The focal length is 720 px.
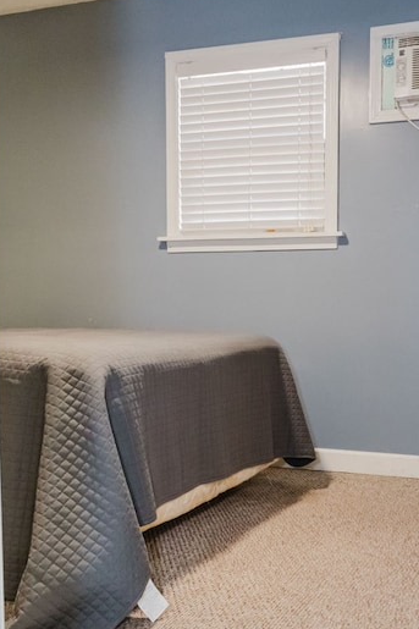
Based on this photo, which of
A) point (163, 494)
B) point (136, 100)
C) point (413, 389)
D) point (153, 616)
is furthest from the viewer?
point (136, 100)

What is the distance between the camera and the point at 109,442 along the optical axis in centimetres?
164

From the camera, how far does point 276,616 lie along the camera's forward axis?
5.35 ft

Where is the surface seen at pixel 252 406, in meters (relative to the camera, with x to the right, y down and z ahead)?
(0.16, 0.35, 2.72)

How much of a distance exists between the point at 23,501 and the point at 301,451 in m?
1.60

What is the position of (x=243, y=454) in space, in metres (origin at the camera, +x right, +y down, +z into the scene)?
(0.12, 0.51, 2.59)

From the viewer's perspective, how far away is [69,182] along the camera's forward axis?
3839 millimetres

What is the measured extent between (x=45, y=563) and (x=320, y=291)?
6.75 ft

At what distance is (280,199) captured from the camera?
11.2ft

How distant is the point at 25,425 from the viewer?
5.70 ft

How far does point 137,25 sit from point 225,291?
4.54 ft

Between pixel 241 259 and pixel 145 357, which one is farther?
pixel 241 259

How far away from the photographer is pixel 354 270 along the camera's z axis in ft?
10.5

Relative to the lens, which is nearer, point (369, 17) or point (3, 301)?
point (369, 17)

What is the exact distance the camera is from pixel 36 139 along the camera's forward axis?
3.92 meters

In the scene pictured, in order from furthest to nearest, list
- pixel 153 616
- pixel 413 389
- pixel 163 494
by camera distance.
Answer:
1. pixel 413 389
2. pixel 163 494
3. pixel 153 616

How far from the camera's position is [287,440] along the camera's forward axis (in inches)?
119

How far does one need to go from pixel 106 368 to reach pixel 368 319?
1711 mm

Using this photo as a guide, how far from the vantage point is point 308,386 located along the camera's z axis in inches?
130

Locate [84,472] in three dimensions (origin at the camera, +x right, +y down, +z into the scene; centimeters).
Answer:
(-27, 34, 159)

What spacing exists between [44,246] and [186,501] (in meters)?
2.12

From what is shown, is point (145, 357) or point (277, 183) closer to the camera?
point (145, 357)

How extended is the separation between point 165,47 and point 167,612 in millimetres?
2782
